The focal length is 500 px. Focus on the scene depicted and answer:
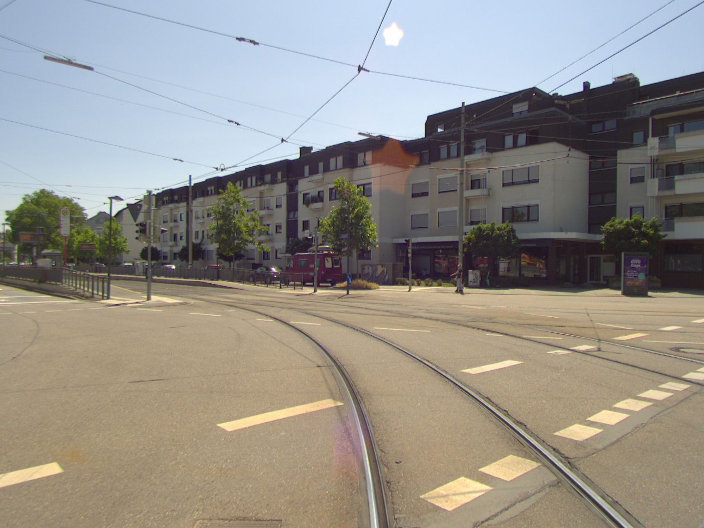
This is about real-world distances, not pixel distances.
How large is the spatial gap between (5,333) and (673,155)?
1603 inches

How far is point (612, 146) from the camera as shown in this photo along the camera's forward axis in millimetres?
39108

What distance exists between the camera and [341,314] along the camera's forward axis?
49.1 feet

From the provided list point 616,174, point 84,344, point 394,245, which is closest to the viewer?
point 84,344

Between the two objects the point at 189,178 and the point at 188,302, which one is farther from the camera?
the point at 189,178

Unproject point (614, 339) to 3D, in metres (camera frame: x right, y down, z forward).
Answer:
(5.41, 1.50, 10.46)

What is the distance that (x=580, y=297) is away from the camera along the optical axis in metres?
24.4

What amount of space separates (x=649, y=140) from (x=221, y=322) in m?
36.6

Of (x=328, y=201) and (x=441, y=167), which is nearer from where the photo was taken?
(x=441, y=167)

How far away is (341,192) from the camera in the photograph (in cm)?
3424

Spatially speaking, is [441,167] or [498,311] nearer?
[498,311]

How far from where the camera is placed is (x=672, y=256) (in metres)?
36.3

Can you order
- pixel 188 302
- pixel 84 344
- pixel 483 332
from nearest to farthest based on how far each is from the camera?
pixel 84 344 → pixel 483 332 → pixel 188 302

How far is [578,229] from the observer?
127ft

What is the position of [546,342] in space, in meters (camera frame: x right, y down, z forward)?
(3.86, 1.51, 10.02)

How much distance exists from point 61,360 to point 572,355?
27.5 ft

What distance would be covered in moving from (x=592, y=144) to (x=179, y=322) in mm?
37582

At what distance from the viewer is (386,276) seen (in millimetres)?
37671

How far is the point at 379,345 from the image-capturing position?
9336 millimetres

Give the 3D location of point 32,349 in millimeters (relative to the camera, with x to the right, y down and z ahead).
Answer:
(-5793, 1488, 8769)

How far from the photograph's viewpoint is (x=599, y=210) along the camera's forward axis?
3976 cm

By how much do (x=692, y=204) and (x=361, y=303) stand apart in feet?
111

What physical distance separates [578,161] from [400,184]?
1464cm
